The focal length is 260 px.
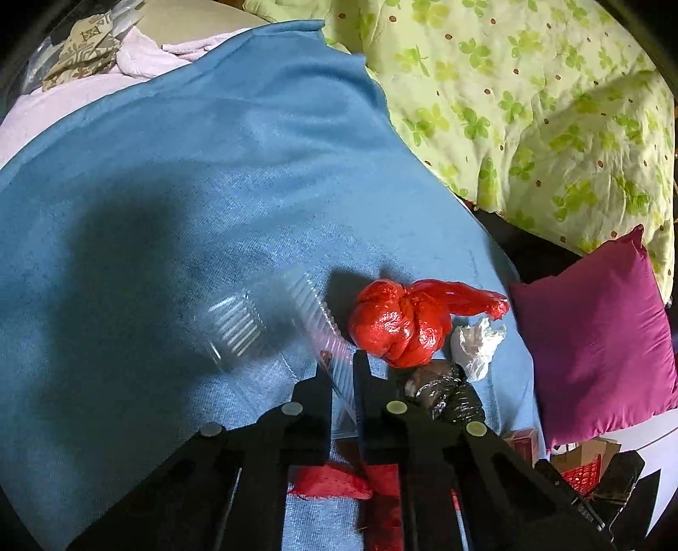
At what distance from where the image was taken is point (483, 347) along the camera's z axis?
0.655 ft

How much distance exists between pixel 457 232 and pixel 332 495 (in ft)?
1.346

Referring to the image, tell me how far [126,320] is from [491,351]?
28.6 cm

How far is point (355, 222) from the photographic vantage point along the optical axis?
23.2cm

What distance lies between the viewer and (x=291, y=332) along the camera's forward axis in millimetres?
151

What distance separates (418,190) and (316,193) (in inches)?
8.79

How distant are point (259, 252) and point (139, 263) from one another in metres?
0.076

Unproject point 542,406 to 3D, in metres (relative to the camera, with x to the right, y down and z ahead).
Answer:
(0.411, 0.234, 0.362)

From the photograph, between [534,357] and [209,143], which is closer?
[209,143]

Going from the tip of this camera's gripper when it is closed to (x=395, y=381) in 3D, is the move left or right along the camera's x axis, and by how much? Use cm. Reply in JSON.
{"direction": "right", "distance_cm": 4.3}

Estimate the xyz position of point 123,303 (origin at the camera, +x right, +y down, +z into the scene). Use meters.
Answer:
(-0.106, 0.006, 0.095)

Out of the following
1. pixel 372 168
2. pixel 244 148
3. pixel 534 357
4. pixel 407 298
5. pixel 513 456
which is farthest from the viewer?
pixel 534 357

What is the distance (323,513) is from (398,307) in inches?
5.38

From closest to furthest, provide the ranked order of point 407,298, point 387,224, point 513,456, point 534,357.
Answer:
point 513,456 < point 407,298 < point 387,224 < point 534,357

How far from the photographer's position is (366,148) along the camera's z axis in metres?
0.322

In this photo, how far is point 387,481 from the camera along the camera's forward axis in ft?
0.376

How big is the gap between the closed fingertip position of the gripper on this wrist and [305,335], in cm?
3.2

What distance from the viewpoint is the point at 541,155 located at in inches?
19.82

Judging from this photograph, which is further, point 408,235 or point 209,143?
point 408,235

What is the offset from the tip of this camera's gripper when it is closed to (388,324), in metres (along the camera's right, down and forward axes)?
(0.030, -0.015, 0.023)

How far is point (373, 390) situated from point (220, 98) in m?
0.300

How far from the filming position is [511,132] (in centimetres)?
54.6

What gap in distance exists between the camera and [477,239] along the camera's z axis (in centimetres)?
47.5

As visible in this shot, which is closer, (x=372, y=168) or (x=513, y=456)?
(x=513, y=456)

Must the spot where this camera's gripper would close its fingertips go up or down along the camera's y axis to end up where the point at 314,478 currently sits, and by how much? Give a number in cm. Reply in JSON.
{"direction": "down", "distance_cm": 6.9}

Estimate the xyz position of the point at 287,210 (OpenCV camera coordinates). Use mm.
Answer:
(-38, -60, 185)

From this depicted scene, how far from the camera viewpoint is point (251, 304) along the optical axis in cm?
14.2
